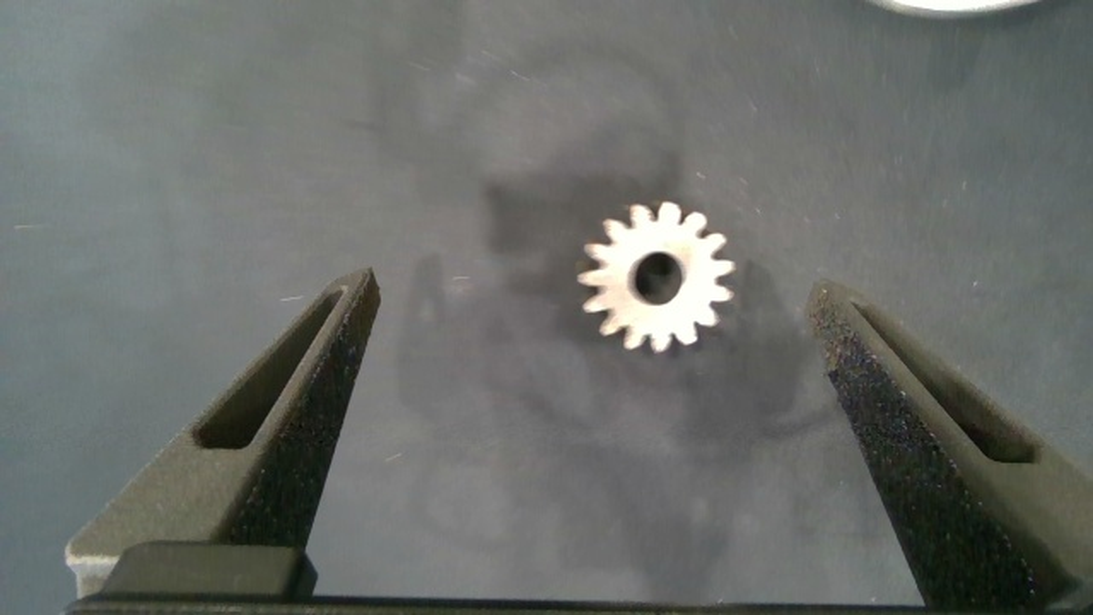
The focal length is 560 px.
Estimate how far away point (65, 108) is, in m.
0.170
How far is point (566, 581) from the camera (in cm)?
20.5
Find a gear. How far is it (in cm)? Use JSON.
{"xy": [658, 238], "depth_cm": 15.3}
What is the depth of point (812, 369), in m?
0.186
